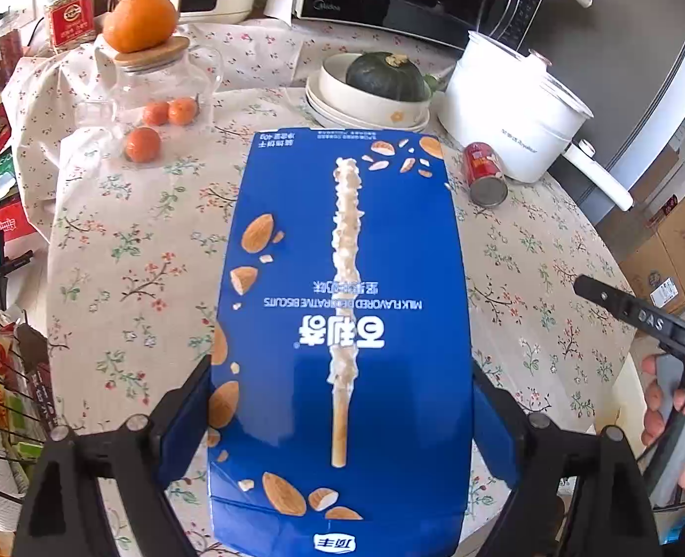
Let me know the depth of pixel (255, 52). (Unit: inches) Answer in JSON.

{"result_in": 14.3}

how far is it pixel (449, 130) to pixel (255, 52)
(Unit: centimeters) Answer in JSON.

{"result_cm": 32.8}

